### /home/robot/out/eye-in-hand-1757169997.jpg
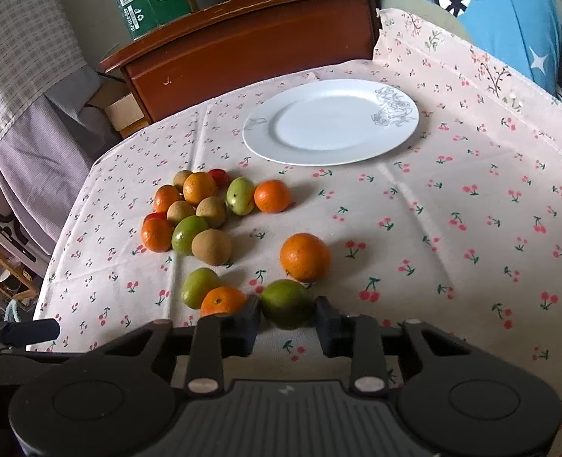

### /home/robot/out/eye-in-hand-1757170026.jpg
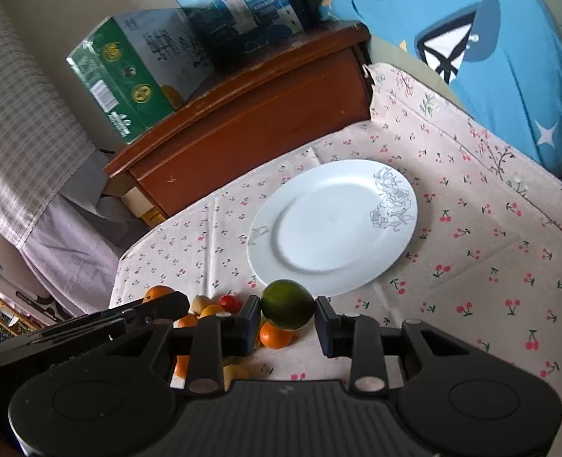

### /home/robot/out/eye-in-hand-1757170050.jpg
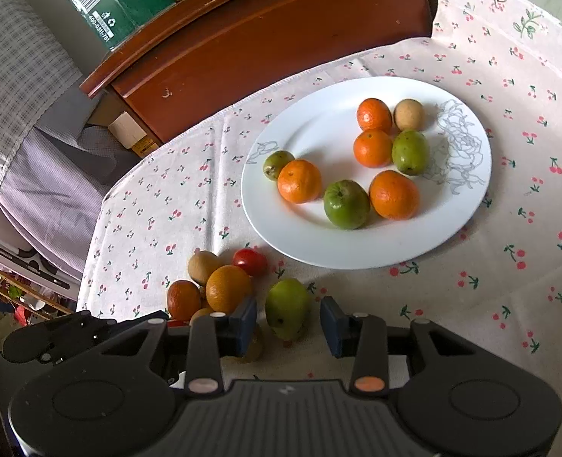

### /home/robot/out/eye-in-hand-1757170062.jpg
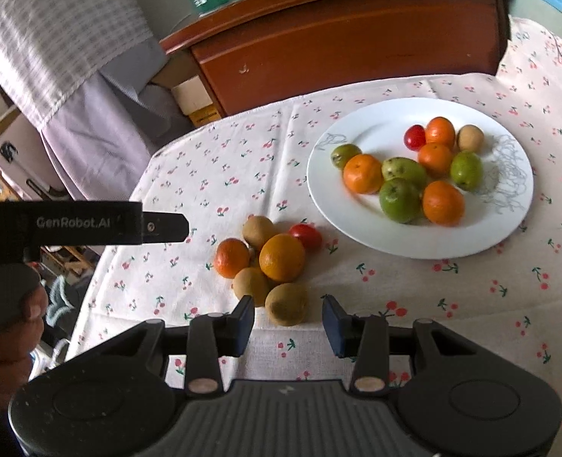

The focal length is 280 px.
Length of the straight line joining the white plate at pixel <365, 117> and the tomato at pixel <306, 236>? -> 15.9 cm
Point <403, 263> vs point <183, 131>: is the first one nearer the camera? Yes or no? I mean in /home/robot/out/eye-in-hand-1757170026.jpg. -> yes
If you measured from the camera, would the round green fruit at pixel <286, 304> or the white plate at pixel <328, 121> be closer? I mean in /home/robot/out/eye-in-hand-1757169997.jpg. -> The round green fruit is closest.
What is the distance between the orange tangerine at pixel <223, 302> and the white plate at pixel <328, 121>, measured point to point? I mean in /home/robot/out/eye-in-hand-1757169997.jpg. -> I get 24.0 cm.
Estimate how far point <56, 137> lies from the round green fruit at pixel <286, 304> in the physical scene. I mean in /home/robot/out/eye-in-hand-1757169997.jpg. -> Best guess: 65.7 cm.
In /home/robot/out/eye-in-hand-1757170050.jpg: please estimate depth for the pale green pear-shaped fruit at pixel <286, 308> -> Roughly 13.6 cm from the viewpoint.
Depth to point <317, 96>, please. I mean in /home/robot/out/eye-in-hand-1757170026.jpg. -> Depth: 40.8 cm.
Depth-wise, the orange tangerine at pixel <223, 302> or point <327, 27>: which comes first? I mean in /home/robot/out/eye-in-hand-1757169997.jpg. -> The orange tangerine at pixel <223, 302> is closest.
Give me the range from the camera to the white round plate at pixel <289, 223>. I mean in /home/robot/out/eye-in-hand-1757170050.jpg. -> Close to 20.0 cm.
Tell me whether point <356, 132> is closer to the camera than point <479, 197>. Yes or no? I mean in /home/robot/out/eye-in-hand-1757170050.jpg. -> no
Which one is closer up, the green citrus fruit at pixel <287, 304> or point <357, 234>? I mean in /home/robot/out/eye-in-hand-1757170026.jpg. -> It's the green citrus fruit at pixel <287, 304>.
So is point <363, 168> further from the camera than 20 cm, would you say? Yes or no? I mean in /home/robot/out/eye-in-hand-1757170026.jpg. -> yes
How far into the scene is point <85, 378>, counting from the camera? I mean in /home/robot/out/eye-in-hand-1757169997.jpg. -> Roughly 4.9 cm.
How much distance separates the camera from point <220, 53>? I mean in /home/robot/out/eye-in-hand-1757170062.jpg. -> I'd say 33.1 cm.
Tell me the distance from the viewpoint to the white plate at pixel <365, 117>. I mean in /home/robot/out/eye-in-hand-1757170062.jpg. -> Looks like 27.5 cm.
